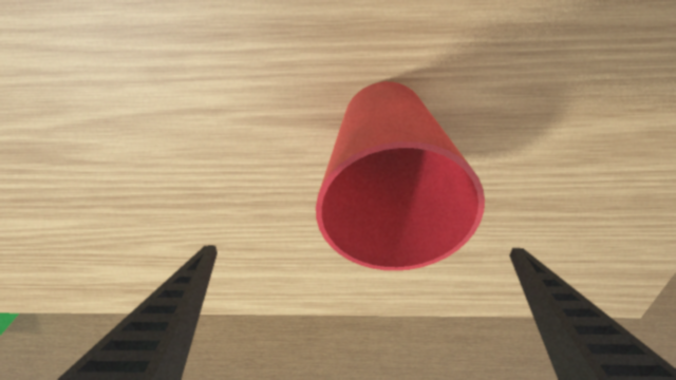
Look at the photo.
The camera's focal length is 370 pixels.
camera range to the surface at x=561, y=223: 32 centimeters
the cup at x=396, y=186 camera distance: 25 centimeters
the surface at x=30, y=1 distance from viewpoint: 23 centimeters
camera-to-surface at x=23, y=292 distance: 40 centimeters
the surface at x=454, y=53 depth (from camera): 24 centimeters
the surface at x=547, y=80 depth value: 25 centimeters
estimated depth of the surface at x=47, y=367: 194 centimeters
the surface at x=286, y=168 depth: 30 centimeters
